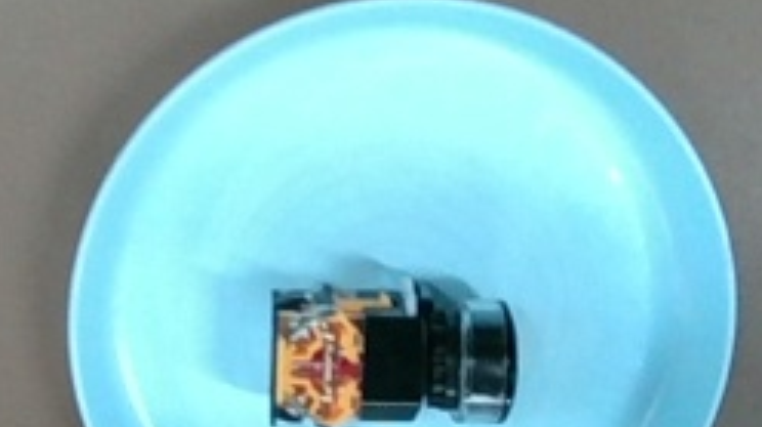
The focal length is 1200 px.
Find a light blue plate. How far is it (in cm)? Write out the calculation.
Location: (419, 136)
Edges: (72, 314), (732, 314)
Size in pixels = 732 - 72 = 660 px
Actual size ≈ 18.5 cm
Distance from the camera = focal length * actual size / size in pixels = 1200 * 18.5 / 660 = 33.6 cm
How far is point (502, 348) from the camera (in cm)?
32.2
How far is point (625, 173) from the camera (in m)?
0.334
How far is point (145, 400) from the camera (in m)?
0.348
